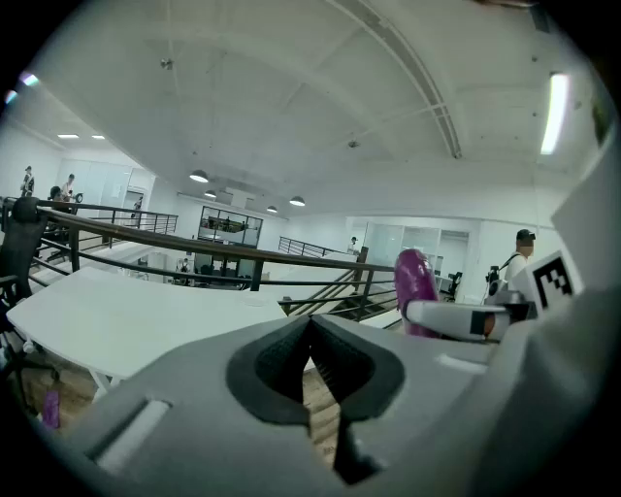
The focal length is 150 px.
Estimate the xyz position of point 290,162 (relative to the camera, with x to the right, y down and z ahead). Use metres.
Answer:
(-0.651, -2.689, 4.247)

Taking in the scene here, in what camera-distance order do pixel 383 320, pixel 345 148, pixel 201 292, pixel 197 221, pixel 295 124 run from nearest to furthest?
pixel 201 292 → pixel 383 320 → pixel 295 124 → pixel 345 148 → pixel 197 221

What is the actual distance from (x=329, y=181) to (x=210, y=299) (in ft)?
17.304

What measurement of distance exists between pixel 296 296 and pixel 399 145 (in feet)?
13.673

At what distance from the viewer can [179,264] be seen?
237.32 inches

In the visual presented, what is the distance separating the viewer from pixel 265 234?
7043 millimetres

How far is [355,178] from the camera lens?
174.23 inches

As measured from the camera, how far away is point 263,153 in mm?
3858

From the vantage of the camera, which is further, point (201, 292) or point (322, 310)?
point (322, 310)

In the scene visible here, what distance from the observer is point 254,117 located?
2.491 metres

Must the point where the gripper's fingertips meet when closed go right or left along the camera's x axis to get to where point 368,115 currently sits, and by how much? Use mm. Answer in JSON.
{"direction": "right", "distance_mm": 1094}

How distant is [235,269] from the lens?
330.76 inches

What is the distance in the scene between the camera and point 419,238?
179.26 inches

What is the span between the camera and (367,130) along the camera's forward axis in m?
2.541

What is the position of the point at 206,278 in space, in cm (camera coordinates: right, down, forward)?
(-71.4, 21.1, 86.3)

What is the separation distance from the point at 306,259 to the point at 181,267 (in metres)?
8.261

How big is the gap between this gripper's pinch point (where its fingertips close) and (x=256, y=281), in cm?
103.8

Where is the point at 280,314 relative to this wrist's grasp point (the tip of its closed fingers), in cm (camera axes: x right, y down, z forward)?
(-16.6, 30.2, 60.9)

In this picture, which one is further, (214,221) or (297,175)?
(214,221)

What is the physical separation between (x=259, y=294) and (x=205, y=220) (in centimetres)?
731.0

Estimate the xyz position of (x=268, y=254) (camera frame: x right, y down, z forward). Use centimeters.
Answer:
(-31.3, 5.5, 104.3)

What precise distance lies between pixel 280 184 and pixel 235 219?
2.923 meters

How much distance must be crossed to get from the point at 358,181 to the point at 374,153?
3.865 feet

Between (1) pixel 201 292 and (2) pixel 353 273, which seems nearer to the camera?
(1) pixel 201 292

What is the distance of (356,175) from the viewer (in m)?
4.378

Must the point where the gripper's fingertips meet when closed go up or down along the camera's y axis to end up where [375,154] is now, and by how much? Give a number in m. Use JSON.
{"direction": "up", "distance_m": 2.441}

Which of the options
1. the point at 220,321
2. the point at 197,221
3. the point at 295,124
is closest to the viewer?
the point at 220,321
